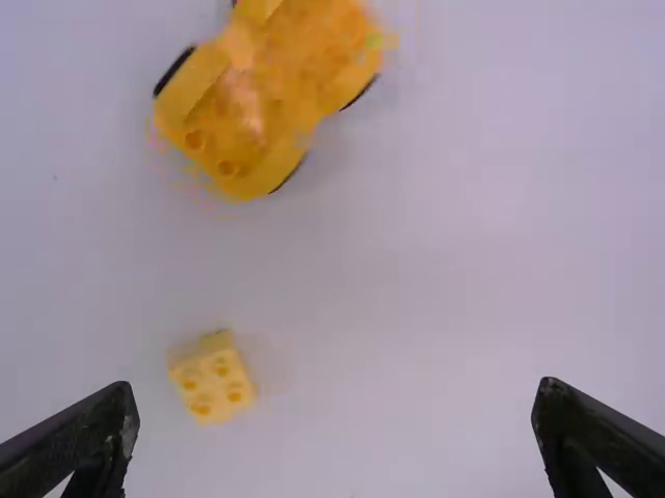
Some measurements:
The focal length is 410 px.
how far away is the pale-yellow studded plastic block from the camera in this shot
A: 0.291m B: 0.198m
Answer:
B
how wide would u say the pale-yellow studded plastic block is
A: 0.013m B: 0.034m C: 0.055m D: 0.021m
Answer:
B
